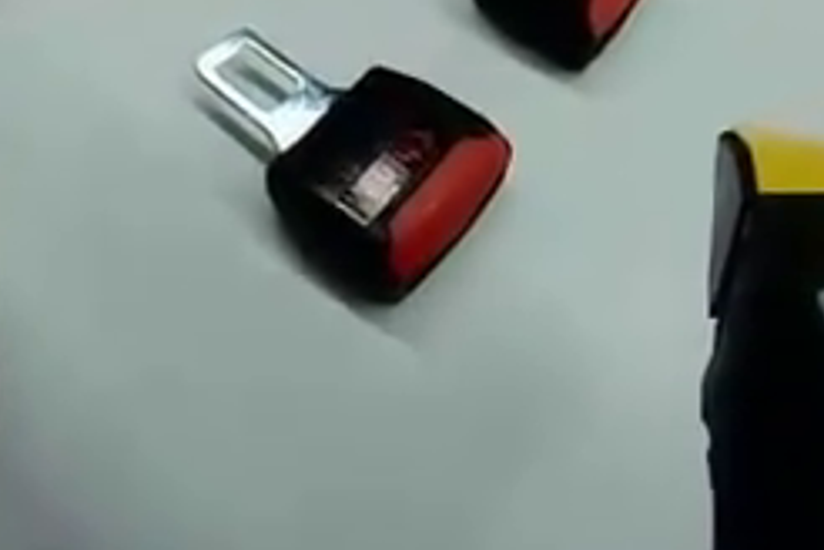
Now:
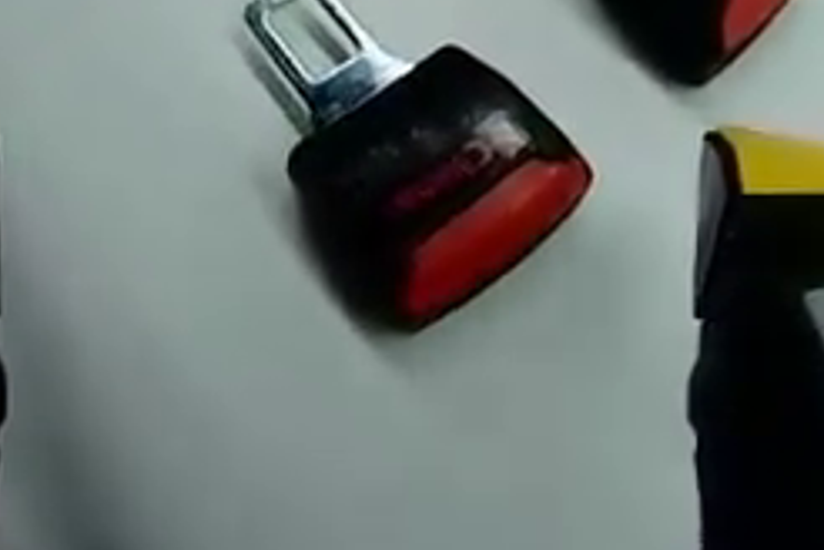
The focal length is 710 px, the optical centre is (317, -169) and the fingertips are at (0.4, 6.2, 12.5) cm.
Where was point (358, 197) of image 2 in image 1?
[328, 196]
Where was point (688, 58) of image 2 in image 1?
[567, 51]
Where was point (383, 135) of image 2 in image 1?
[340, 144]
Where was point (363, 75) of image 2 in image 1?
[308, 102]
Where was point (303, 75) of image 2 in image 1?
[255, 112]
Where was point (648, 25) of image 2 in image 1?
[528, 30]
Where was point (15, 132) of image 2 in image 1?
out of view
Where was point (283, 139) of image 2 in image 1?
[246, 163]
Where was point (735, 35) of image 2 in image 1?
[601, 26]
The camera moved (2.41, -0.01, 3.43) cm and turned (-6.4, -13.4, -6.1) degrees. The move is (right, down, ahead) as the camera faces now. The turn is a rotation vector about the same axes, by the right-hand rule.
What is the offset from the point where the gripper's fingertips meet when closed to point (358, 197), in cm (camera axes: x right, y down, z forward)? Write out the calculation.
Same point in image 1: (328, 196)
Lens distortion: too large to triangulate
Depth by eye ≈ 12.3 cm
Right of the camera ≈ 0.8 cm
Down from the camera ≈ 7.0 cm
From the fingertips = (right, down, depth) - fingertips = (0.8, 7.0, 12.3) - (0.4, 6.2, 12.5) = (0.4, 0.8, -0.2) cm
If I closed now, would that point be between the fingertips? yes
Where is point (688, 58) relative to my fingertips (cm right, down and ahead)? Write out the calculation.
Same point in image 1: (567, 51)
Lens distortion: too large to triangulate
Depth by eye ≈ 15.1 cm
Right of the camera ≈ 9.1 cm
Down from the camera ≈ 5.6 cm
From the fingertips = (right, down, depth) - fingertips = (9.1, 5.6, 15.1) - (0.4, 6.2, 12.5) = (8.7, -0.6, 2.6) cm
If I closed now, would that point be between the fingertips? no
